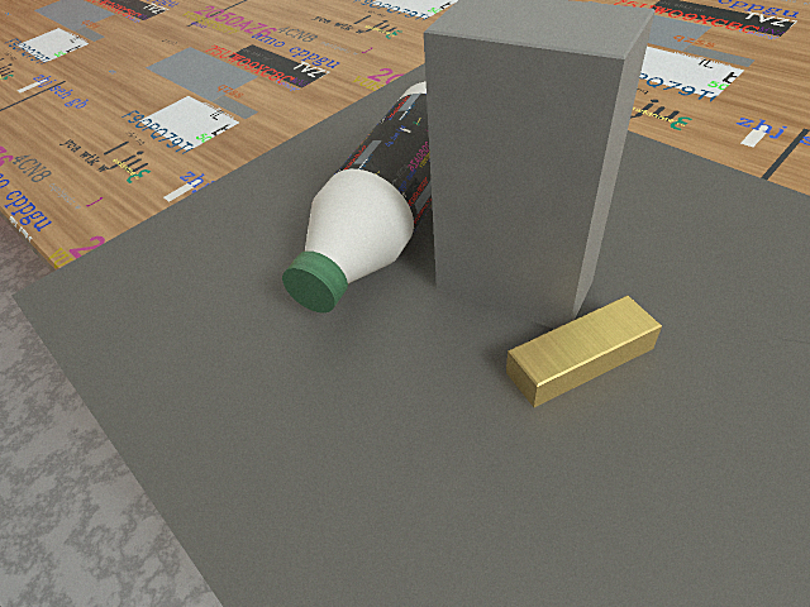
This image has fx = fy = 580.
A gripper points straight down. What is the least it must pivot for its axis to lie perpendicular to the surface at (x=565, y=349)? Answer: 0 degrees.
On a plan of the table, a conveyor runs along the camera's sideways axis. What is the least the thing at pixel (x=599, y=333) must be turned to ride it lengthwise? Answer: 27 degrees.
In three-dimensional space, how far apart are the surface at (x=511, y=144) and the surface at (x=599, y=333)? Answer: 95 millimeters.
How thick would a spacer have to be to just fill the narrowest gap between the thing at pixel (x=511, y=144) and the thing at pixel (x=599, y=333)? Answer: 5 millimeters.
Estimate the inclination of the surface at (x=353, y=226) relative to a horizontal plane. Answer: 39 degrees.
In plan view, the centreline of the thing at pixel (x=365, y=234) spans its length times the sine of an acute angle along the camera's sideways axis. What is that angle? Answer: 30 degrees.
